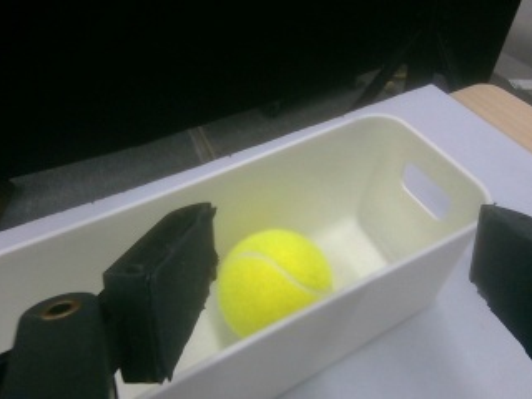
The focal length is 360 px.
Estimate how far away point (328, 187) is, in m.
0.246
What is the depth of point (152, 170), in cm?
127.3
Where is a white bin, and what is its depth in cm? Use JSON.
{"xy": [351, 183], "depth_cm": 25.6}
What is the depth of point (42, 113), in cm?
98.2
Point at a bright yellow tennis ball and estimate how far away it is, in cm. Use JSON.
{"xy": [275, 275], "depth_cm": 19.0}
